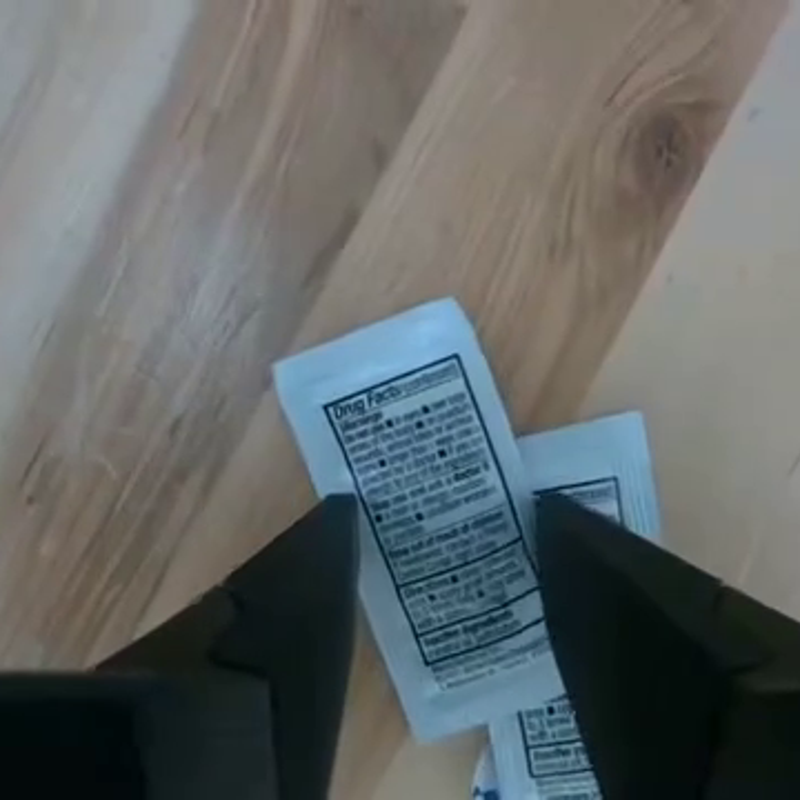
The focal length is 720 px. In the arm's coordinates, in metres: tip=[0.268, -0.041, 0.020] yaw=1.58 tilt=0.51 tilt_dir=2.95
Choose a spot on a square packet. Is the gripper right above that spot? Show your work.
Square packet: pixel (418, 501)
Spot straight below the gripper: (449, 531)
Error right in the picture: about -0.005 m
Error up in the picture: about 0.005 m
Picture right, in the arm's axes = (cos(yaw), sin(yaw)) = (cos(1.58), sin(1.58)) = (-0.009, 1.000)
Picture up, in the arm's axes = (-sin(yaw), cos(yaw)) = (-1.000, -0.009)
Move = error right * picture right + error up * picture up = -0.005 * (-0.009, 1.000) + 0.005 * (-1.000, -0.009) = (-0.005, -0.005) m
New position = tip + move = (0.268, -0.041) + (-0.005, -0.005) = (0.263, -0.046) m
Distance to move = sqrt((-0.005)^2 + (-0.005)^2) = 0.007 m
Lined up (within 0.02 m)? 0.007 < 0.02, so yes
